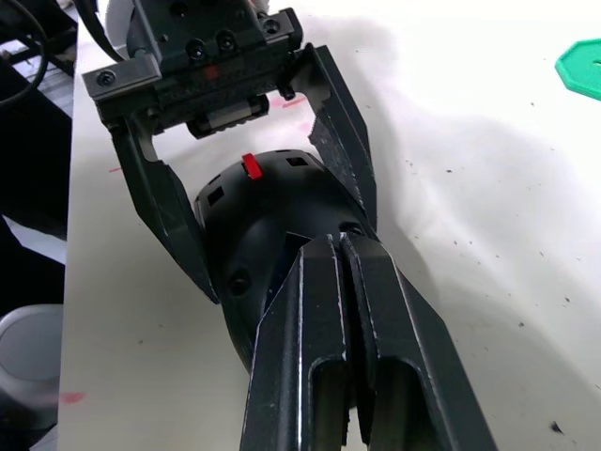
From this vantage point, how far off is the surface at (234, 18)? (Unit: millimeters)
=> approximately 123 mm
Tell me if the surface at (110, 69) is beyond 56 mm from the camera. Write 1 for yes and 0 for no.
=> 1
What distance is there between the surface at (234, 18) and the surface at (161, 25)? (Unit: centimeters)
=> approximately 2.4 cm
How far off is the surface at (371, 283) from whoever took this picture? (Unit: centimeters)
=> approximately 7.0 cm
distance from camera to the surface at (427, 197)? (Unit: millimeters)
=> approximately 155 mm
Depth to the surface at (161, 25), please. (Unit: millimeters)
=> approximately 118 mm
